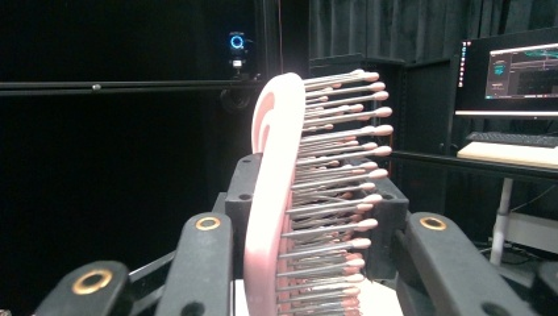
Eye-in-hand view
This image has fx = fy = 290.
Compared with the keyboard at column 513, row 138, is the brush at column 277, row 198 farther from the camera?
No
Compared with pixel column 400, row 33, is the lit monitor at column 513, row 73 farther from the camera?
No
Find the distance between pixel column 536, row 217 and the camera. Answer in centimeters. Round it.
130 cm
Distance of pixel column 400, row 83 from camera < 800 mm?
No
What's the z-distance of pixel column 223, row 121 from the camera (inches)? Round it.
55 in
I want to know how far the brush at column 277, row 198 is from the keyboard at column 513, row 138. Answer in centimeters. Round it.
148 cm
